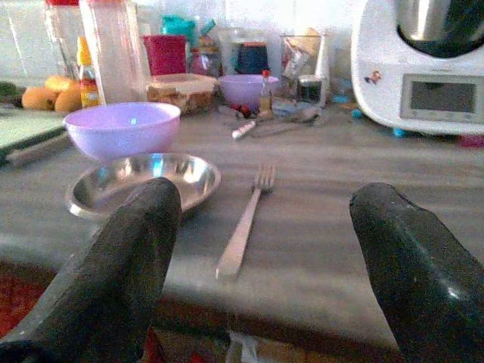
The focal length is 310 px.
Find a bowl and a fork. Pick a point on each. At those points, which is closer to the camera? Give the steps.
Bowl: at (108, 132), depth ≈ 34.4 cm
Fork: at (229, 264), depth ≈ 22.8 cm
Compare the depths: 22.8 < 34.4
Answer: fork
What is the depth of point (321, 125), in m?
0.557
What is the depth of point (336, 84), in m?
0.706
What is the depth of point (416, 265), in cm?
6.5
